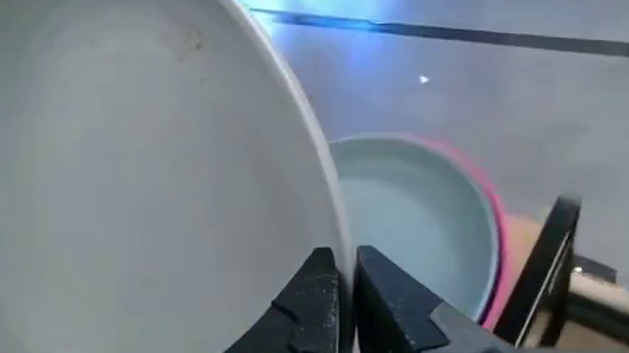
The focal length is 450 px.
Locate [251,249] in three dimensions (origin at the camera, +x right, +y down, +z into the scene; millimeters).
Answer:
(-18, 21, 129)

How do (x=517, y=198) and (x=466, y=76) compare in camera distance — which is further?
(x=466, y=76)

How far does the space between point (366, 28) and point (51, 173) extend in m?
2.219

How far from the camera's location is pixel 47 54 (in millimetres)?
139

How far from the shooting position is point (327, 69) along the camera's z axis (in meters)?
2.129

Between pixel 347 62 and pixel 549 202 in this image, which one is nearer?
pixel 549 202

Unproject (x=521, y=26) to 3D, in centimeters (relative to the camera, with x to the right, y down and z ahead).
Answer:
(82.4, -59.6, 182.9)

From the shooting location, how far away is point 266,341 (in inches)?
2.45

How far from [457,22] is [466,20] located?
0.035m

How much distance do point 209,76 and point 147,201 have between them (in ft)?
0.159

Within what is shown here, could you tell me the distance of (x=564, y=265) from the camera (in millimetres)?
258

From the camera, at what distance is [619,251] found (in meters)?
1.171

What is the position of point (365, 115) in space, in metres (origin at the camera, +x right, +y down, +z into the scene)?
(0.202, -0.245, 1.838)

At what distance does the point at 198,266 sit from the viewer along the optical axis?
0.459 feet

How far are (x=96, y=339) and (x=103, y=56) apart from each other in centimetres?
9.8

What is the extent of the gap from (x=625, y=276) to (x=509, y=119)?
633mm

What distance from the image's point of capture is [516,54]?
1.750 meters

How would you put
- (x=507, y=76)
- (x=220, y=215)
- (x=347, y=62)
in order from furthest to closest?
(x=347, y=62), (x=507, y=76), (x=220, y=215)

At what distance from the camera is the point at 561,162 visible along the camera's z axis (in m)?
1.391

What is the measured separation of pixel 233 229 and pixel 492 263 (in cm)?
14.1

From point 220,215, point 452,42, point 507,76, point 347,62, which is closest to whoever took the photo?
point 220,215

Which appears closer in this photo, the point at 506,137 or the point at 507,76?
the point at 506,137

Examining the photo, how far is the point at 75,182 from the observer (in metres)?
0.149
